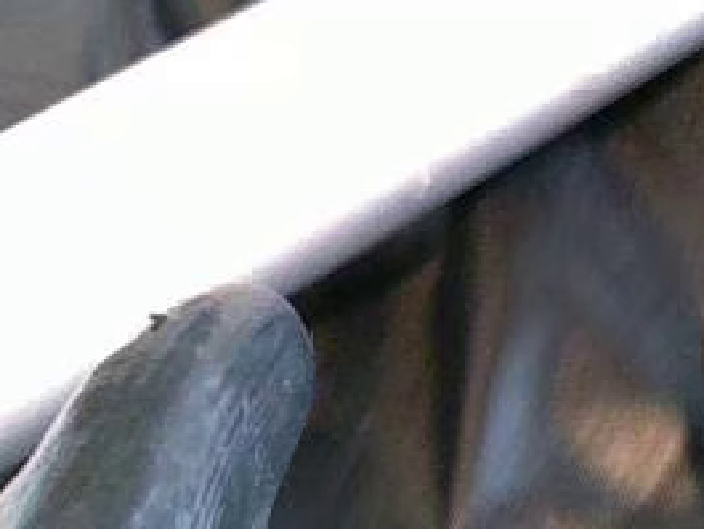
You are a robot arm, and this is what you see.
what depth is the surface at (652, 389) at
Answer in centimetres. Depth: 11.7 centimetres.
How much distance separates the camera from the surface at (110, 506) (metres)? It's roughly 0.065 metres from the lens.
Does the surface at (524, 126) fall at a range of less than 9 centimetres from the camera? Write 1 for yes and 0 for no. 0
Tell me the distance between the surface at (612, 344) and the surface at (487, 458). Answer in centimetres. Best guess: 2.0 centimetres.
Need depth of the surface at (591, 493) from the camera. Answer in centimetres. It's roughly 11.2 centimetres from the lens.
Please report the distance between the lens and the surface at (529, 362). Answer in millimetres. Approximately 123 millimetres.
